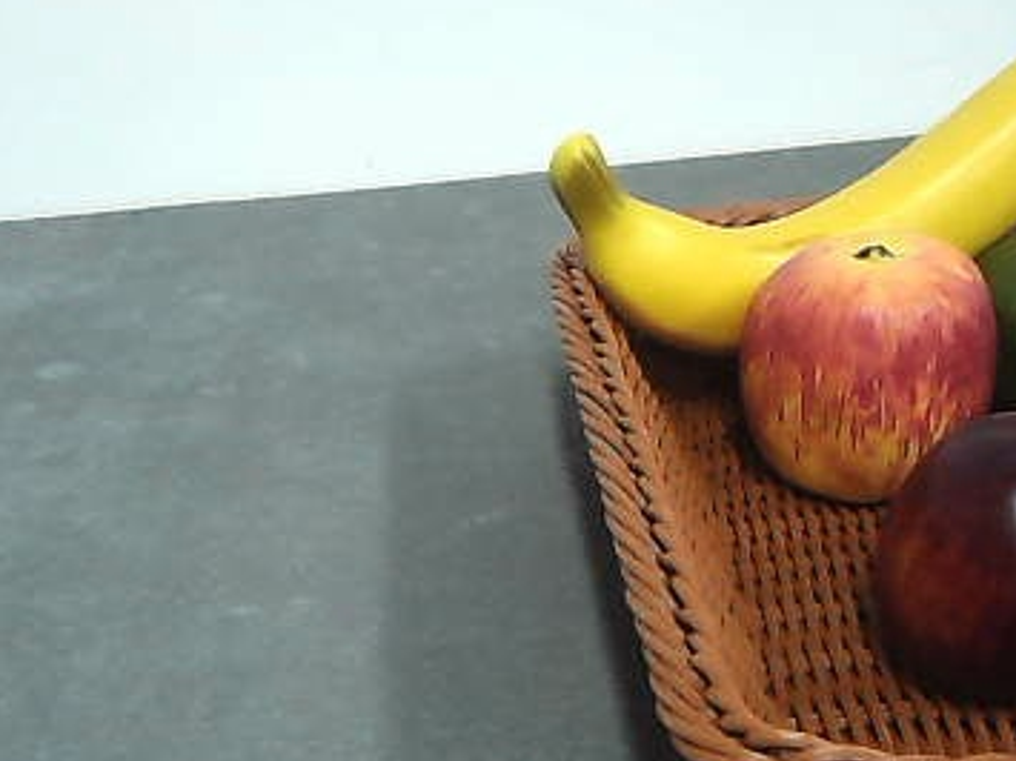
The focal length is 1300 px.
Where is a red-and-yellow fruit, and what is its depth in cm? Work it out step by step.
Position in the image: (868, 341)
Endpoints: (867, 236), (867, 502)
Span in pixels = 502 − 236 = 266 px
Actual span ≈ 7.3 cm
Distance from the camera = focal length × actual span ÷ span in pixels = 1300 × 7.3 ÷ 266 = 35.7 cm
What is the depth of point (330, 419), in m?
0.48
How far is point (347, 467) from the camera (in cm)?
44.2
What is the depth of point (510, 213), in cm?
66.5
